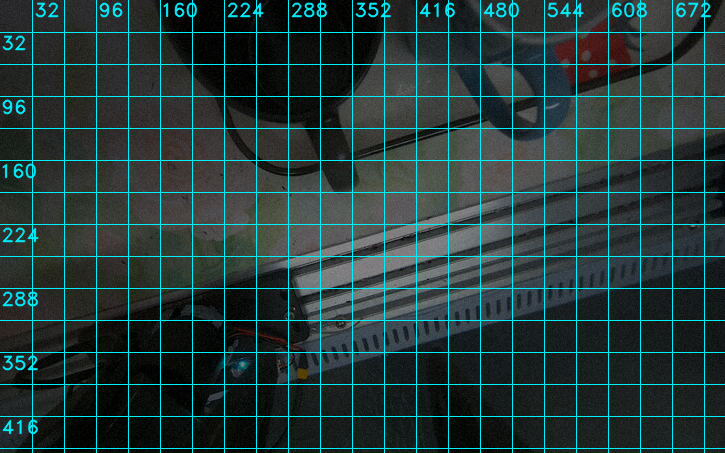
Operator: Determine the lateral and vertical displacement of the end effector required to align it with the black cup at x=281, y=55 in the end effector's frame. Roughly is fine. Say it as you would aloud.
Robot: five centimetres left / ten centimetres up
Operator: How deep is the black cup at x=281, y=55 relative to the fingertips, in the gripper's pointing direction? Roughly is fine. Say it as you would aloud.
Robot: fourteen centimetres
